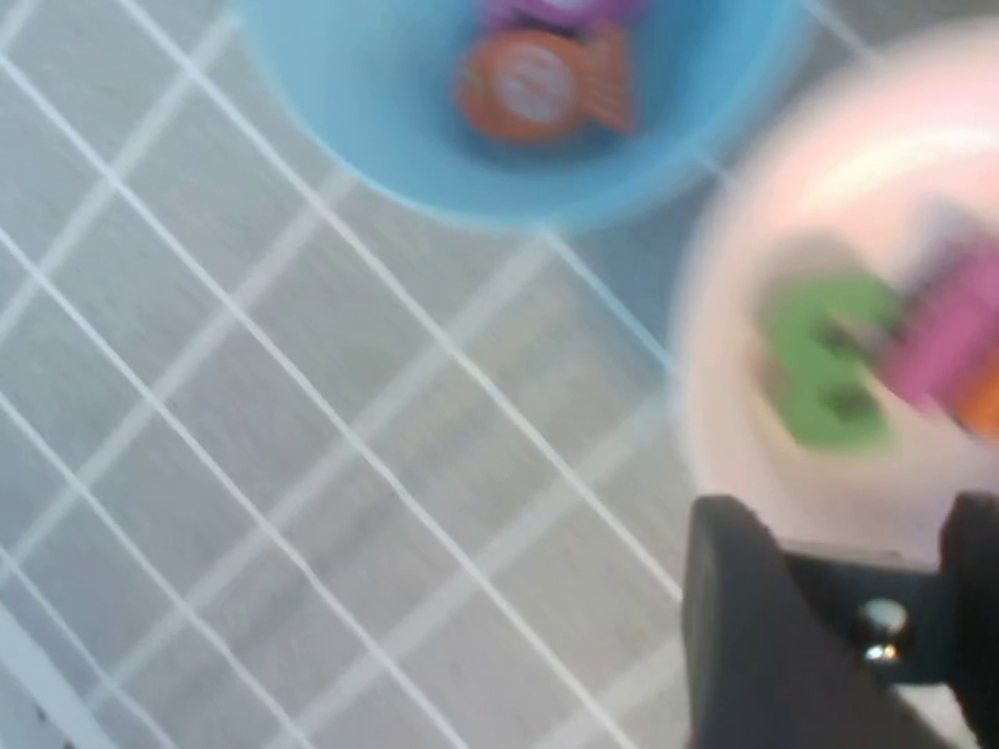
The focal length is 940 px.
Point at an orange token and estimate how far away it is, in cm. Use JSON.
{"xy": [533, 85], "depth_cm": 21.2}
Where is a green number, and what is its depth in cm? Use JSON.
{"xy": [817, 323], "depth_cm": 21.0}
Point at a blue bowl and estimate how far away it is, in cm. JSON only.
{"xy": [366, 69], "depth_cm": 21.3}
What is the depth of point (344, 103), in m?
0.202
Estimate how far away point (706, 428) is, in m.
0.208
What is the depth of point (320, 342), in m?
0.253
